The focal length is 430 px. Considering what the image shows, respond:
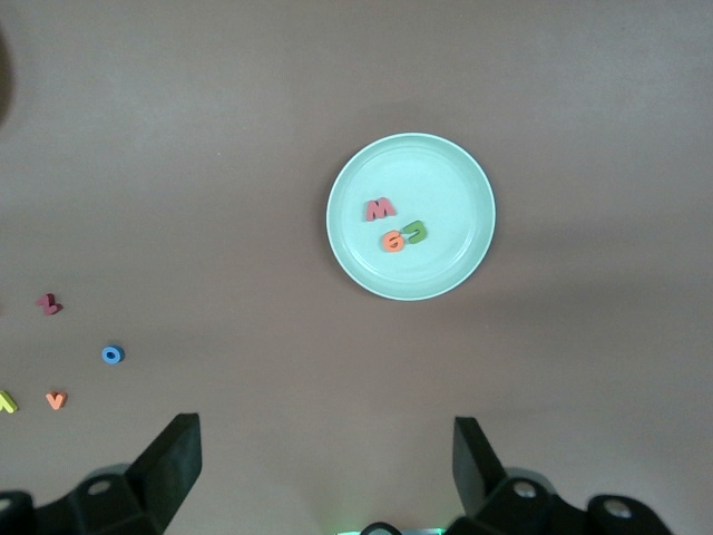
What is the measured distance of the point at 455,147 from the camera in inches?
19.01

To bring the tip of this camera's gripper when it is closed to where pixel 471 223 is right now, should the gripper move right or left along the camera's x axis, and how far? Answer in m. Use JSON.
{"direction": "right", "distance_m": 0.146}

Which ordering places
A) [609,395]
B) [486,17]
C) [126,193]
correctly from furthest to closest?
[609,395] → [126,193] → [486,17]

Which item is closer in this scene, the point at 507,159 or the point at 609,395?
the point at 507,159

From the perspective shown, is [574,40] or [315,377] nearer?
[574,40]

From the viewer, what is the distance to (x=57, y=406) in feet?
1.964

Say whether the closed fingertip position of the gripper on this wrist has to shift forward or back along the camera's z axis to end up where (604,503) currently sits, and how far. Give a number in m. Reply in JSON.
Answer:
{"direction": "back", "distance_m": 0.065}

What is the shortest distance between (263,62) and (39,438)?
2.013 ft

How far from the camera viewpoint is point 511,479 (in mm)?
111

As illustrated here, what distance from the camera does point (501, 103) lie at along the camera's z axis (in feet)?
1.621

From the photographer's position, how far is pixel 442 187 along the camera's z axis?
51.6 centimetres

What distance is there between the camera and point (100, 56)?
489 mm

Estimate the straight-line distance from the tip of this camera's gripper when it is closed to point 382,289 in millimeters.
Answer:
375

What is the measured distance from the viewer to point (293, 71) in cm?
49.0

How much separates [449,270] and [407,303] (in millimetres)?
70

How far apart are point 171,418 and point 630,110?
711 mm

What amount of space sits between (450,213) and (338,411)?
1.017ft

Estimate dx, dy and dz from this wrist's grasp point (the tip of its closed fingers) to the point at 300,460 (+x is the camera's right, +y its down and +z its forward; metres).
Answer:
(-0.075, 0.217, 0.456)

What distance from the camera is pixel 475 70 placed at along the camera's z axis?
486mm

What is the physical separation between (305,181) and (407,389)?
30.7 centimetres

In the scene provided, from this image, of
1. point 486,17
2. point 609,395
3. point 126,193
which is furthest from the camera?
point 609,395

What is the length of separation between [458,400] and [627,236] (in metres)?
0.301

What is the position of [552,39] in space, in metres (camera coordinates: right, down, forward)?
(0.215, -0.256, 0.477)

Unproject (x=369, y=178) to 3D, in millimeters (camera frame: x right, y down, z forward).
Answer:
(12, -108, 513)

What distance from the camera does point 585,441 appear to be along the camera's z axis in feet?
1.971

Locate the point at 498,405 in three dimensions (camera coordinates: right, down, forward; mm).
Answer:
(191, 186, 590)

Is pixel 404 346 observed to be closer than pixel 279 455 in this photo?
Yes
